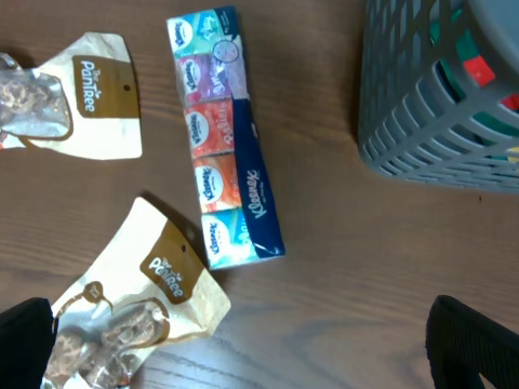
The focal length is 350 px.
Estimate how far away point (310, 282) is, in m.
0.373
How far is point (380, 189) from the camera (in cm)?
38.6
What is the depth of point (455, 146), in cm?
22.1
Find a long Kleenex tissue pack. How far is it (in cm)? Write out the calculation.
Position in the image: (240, 223)
Opposite edges: (190, 144), (256, 131)
Apparent span = sqrt((256 - 190)^2 + (144 - 131)^2) = 67 px
True span ≈ 6.6 cm
Depth = focal length * true span / apparent span = 350 * 6.6 / 67 = 34.5 cm
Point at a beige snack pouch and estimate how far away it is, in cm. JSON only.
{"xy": [60, 106], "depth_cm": 37.9}
